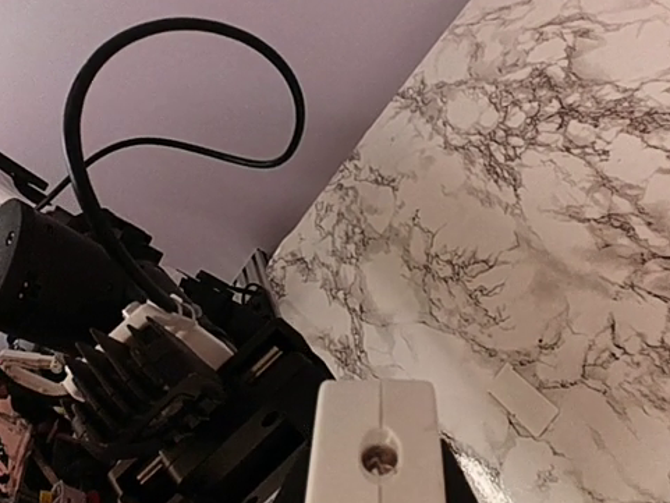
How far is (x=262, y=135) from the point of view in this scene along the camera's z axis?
0.740m

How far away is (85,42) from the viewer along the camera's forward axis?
1.984 feet

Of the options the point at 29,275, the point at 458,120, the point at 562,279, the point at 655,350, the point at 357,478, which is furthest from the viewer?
the point at 458,120

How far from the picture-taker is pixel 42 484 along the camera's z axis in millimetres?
2670

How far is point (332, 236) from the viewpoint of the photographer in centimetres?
64.8

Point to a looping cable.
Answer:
[183, 25]

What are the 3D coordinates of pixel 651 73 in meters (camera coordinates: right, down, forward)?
(0.274, -0.152, 0.333)

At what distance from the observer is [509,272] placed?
375 millimetres

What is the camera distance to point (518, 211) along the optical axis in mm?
398

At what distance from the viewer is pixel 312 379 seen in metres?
0.175

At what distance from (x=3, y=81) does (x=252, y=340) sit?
688 millimetres

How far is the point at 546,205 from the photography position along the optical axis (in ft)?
1.226

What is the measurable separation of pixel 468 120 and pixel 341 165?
30.6cm

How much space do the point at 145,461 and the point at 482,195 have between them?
1.241 feet

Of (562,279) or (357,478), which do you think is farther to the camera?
(562,279)

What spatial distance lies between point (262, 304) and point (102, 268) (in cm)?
50.3

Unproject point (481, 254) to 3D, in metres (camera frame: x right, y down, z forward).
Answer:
(0.129, 0.003, 0.412)

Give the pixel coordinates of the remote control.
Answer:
(378,470)

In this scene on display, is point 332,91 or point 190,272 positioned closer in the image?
point 332,91
